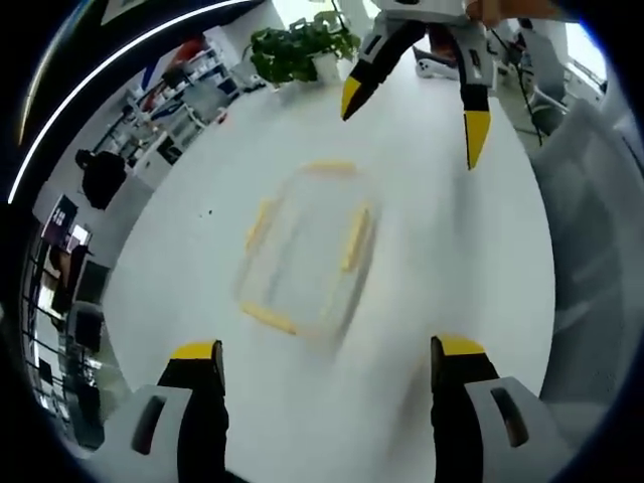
Measured from the camera, the farther of the food container at (302,257) and the point at (283,132) is the point at (283,132).
Subtracting the depth of the point at (341,284) from that of the point at (177,203) gives 27 centimeters.
In this image, the depth of the point at (157,265) is roughly 39 centimeters.
